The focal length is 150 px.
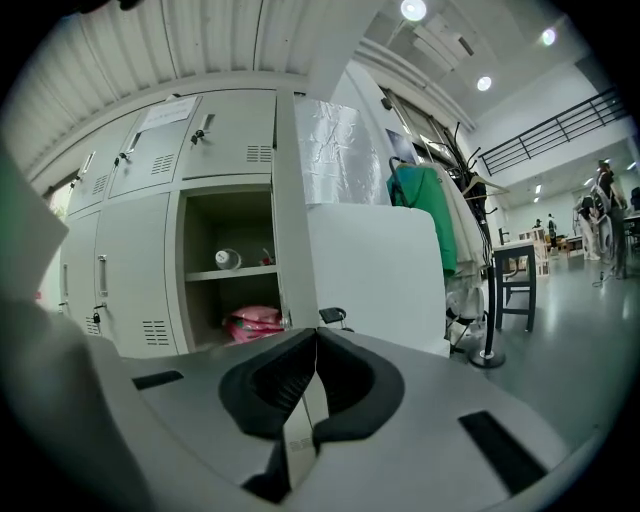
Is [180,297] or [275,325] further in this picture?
[275,325]

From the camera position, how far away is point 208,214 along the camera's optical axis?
0.444 meters

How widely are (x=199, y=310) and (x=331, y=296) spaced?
0.376 metres

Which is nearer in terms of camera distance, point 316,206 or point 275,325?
point 316,206

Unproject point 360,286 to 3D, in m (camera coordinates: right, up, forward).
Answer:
(0.108, -0.080, 0.354)

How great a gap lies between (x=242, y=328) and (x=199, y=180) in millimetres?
418

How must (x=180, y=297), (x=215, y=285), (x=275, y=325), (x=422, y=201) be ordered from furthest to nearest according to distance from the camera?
1. (x=422, y=201)
2. (x=215, y=285)
3. (x=275, y=325)
4. (x=180, y=297)

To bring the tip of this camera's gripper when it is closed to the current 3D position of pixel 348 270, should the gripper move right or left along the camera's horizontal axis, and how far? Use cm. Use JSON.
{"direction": "right", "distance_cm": 8.3}

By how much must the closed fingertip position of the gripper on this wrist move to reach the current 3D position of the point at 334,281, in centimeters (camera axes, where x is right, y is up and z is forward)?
(4.9, -1.0, 23.2)

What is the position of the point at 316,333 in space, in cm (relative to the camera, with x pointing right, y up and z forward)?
(0.0, -5.9, 10.4)

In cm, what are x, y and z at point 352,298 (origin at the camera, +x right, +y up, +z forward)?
(8.7, -10.7, 34.6)

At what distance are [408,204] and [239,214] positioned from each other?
36.08 inches

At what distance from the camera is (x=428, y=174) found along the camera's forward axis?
0.712 m

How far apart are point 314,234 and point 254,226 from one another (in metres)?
0.425

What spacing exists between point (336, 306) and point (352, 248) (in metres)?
0.142

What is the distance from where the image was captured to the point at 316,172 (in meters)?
0.504

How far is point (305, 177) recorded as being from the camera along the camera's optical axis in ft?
1.603

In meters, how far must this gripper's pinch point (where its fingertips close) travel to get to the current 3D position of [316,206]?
0.282

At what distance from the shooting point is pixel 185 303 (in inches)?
11.00

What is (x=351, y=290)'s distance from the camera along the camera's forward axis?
347mm

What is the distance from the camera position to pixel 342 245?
1.147 ft

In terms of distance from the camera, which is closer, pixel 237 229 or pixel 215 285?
pixel 215 285

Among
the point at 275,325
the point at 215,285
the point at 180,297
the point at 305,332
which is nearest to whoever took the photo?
the point at 305,332

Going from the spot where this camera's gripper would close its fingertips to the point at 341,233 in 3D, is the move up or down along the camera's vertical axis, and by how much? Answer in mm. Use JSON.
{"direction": "up", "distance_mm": 101}

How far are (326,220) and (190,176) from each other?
375mm

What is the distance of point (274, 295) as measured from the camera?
67.2 cm

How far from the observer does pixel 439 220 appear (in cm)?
66.2
